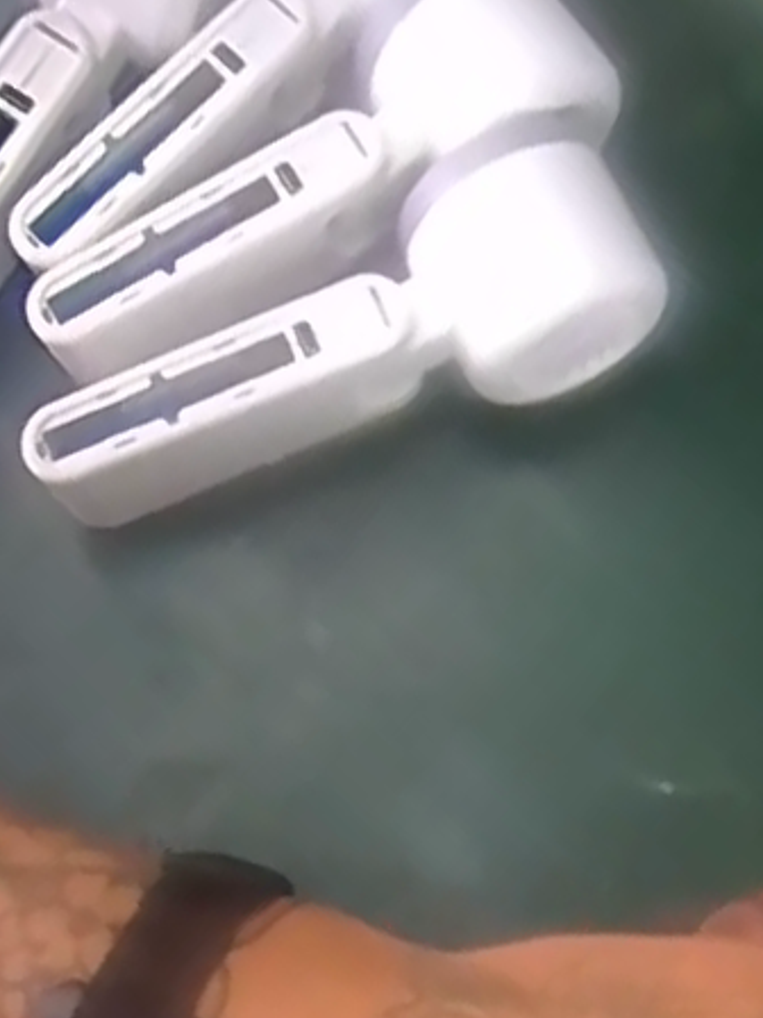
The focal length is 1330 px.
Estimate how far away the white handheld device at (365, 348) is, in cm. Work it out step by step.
Edges: (76, 519), (633, 214)
True size ≈ 16.7 cm
Size in pixels = √((633 - 76)² + (519 - 214)²) = 635 px
Distance = focal length · true size / size in pixels = 1330 · 16.7 / 635 = 35.0 cm
